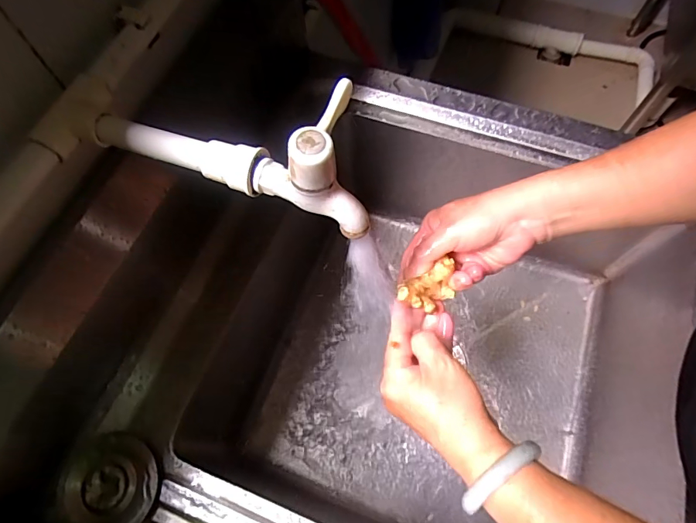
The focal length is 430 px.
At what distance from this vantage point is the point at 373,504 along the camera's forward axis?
1.911ft

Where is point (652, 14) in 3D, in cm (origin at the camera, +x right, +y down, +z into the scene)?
(144.7, -117.5, 205.9)

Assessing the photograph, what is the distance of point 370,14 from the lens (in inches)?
53.11

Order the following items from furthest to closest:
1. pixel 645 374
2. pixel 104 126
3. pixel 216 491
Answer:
pixel 645 374
pixel 216 491
pixel 104 126

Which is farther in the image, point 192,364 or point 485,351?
point 485,351

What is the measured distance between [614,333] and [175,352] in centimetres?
59.3

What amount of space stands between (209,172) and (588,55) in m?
2.214

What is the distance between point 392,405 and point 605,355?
450 mm

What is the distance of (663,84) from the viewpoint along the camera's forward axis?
136.5 cm

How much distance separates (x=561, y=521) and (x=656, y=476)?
10.01 inches

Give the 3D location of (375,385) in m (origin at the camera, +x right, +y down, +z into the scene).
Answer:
(0.042, 0.189, 0.659)

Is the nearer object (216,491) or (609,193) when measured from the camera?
(609,193)

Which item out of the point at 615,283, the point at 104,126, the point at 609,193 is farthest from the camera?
the point at 615,283

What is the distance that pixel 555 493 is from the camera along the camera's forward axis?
277mm

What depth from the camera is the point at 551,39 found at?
2.005m

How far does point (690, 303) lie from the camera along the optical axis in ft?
1.615

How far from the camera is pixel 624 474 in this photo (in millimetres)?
488

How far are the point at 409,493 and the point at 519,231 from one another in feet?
1.340

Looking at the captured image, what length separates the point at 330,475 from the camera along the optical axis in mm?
601

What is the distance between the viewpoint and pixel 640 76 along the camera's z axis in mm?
1858

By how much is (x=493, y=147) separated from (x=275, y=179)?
1.242 ft

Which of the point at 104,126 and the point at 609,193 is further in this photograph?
the point at 609,193

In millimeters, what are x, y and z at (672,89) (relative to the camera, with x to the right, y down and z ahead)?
(1039, -551, 1386)
